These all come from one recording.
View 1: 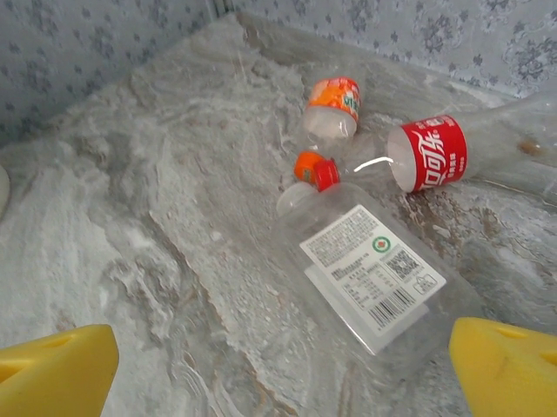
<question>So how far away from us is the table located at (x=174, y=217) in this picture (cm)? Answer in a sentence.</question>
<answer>I'd estimate 35.3 cm.</answer>
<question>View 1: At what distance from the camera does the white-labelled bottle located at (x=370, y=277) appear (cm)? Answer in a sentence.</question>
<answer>Its depth is about 23.2 cm.</answer>
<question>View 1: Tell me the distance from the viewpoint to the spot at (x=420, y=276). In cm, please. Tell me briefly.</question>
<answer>22.4 cm from the camera.</answer>
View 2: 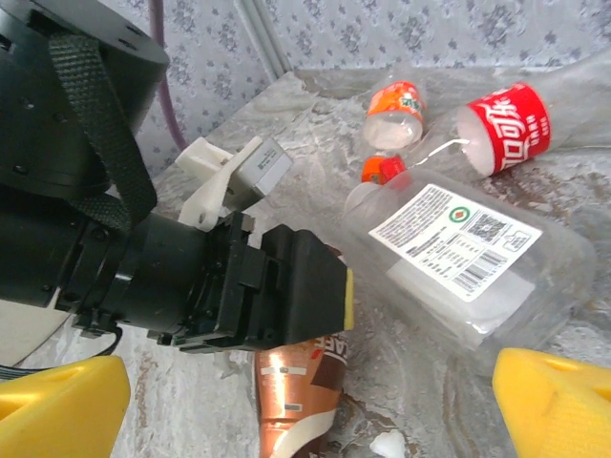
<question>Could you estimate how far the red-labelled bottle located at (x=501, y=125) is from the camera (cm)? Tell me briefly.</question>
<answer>27.9 cm from the camera.</answer>
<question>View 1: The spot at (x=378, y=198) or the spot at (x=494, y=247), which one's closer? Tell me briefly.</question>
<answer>The spot at (x=494, y=247), I think.</answer>
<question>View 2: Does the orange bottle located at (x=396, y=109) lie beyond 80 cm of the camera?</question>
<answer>No.</answer>
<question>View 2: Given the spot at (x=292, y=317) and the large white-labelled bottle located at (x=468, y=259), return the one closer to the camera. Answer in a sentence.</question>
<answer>It's the spot at (x=292, y=317).</answer>
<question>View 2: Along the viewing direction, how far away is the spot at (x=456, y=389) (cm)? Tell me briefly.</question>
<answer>Depth: 21.4 cm.</answer>
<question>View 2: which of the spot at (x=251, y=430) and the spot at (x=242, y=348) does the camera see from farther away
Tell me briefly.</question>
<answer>the spot at (x=251, y=430)</answer>
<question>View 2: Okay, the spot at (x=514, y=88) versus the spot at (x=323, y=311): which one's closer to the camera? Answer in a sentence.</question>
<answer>The spot at (x=323, y=311) is nearer the lens.</answer>
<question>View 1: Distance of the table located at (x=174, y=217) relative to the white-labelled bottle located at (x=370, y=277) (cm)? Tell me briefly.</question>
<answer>Just about 21.3 cm.</answer>
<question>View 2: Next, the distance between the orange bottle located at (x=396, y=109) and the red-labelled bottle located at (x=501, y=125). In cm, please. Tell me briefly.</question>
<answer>Roughly 10.7 cm in a straight line.</answer>
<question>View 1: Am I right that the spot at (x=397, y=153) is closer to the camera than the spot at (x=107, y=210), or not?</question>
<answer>Yes.</answer>
